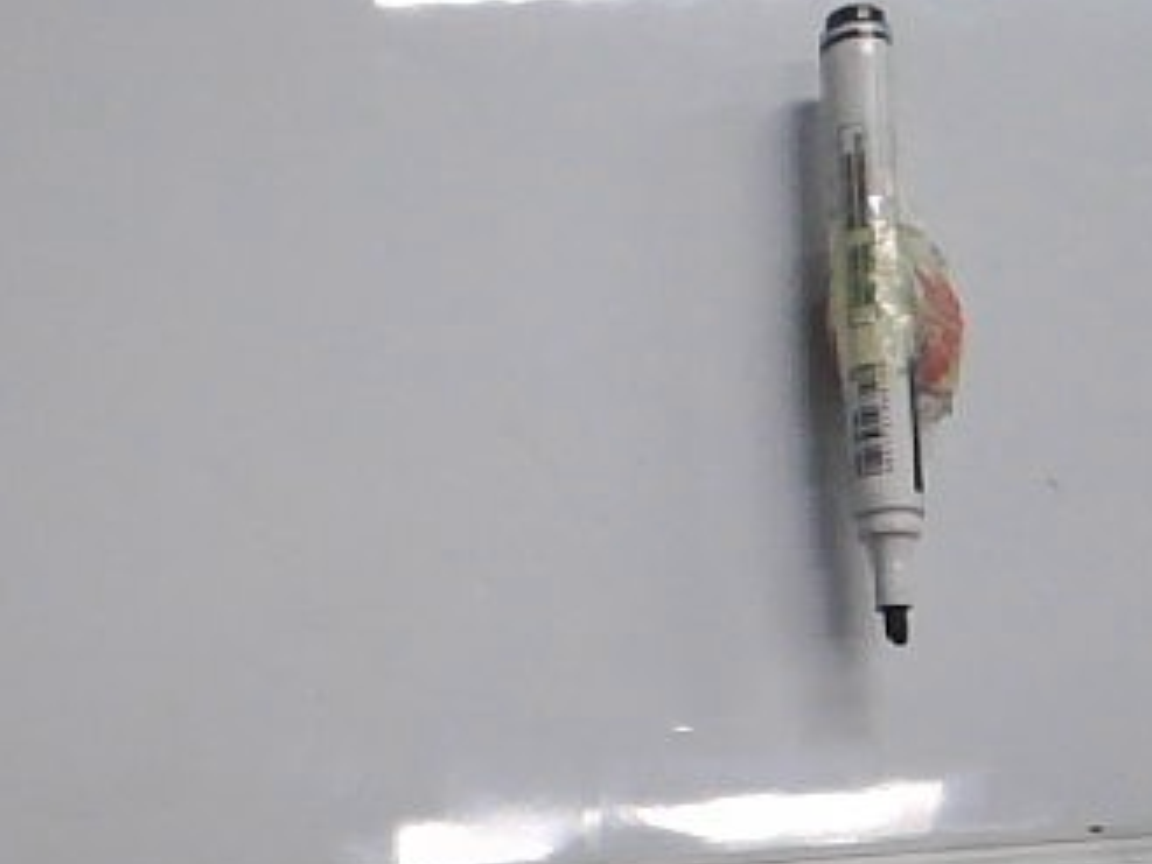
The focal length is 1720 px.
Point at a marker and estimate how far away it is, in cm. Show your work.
Position in the image: (873, 313)
Opposite edges: (858, 4), (889, 637)
Size in pixels = √((889 - 858)² + (637 - 4)²) = 634 px
Physical size ≈ 13.6 cm
Distance = focal length × physical size / size in pixels = 1720 × 13.6 / 634 = 36.9 cm
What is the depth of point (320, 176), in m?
0.363
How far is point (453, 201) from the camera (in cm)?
36.5
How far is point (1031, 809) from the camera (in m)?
0.356
